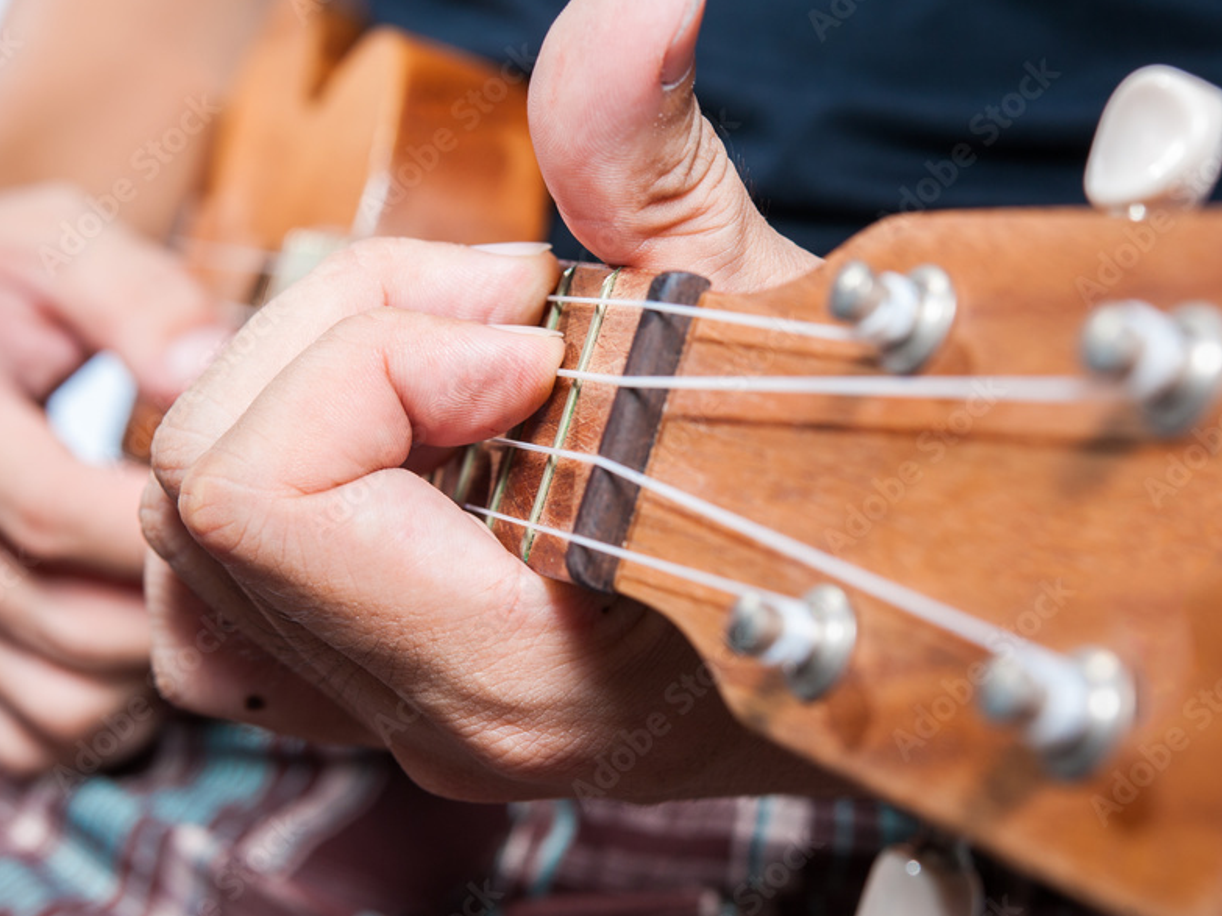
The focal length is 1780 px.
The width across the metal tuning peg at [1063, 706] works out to 12 mm.
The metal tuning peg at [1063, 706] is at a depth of 171 mm.
